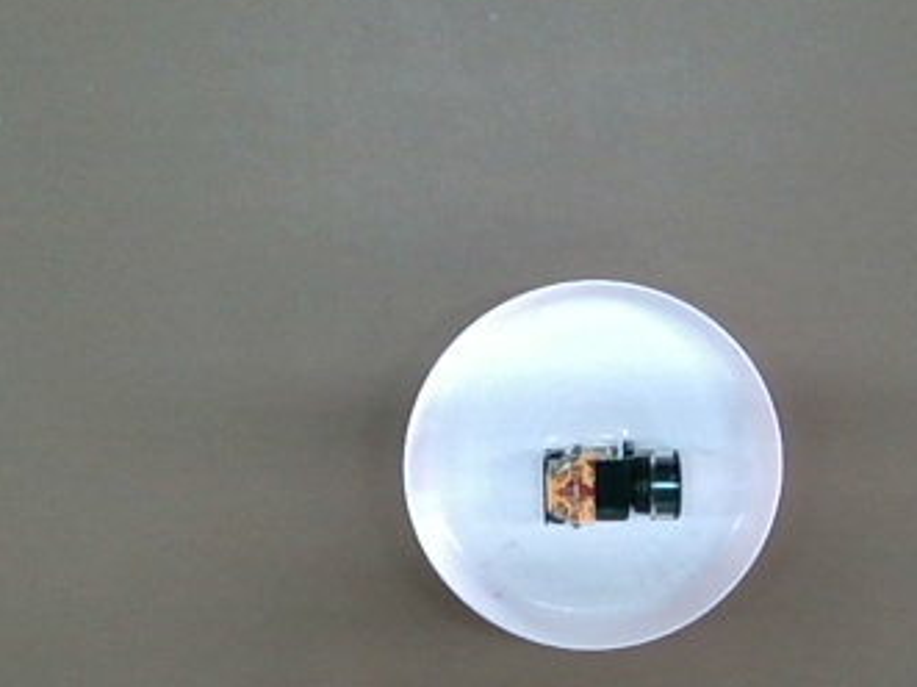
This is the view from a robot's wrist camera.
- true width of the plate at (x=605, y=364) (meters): 0.18
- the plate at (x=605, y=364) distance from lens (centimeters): 53
